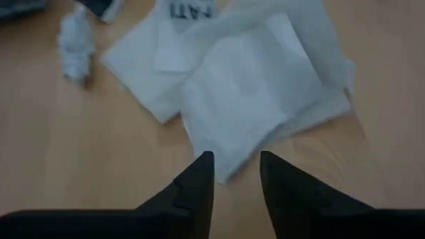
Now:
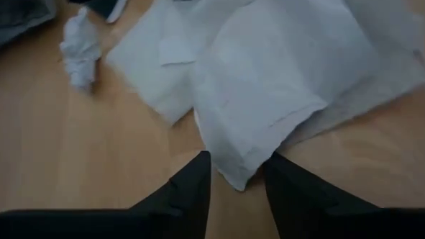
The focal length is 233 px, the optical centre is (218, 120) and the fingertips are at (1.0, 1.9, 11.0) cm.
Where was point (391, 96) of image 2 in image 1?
[328, 116]
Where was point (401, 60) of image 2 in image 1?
[335, 93]
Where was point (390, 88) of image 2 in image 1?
[328, 110]
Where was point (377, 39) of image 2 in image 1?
[322, 76]
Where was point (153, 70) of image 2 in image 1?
[148, 75]
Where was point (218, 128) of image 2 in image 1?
[206, 133]
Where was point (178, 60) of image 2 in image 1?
[171, 68]
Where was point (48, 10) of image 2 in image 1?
out of view
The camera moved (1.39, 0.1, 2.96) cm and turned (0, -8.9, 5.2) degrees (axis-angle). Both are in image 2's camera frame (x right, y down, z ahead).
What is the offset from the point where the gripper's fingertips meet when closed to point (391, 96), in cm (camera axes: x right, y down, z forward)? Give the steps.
Match in image 1: (328, 116)
Lens distortion: small, but the parallax is too slight for a reliable depth
Estimated depth ≈ 10.3 cm
Right of the camera = (x - centre x) * depth / focal length = (391 - 218) * 10.3 / 233 = 7.6 cm
Down from the camera = (y - centre y) * depth / focal length = (96 - 120) * 10.3 / 233 = -1.1 cm
From the fingertips = (right, down, depth) - fingertips = (7.6, -1.1, 10.3) - (1.0, 1.9, 11.0) = (6.6, -3.0, -0.7) cm
Between the fingers? no
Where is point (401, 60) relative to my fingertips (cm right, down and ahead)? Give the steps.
Match in image 1: (335, 93)
Lens distortion: small, but the parallax is too slight for a reliable depth
Estimated depth ≈ 10.5 cm
Right of the camera ≈ 8.4 cm
Down from the camera ≈ -2.7 cm
From the fingertips = (right, down, depth) - fingertips = (8.4, -2.7, 10.5) - (1.0, 1.9, 11.0) = (7.4, -4.6, -0.5) cm
Between the fingers? no
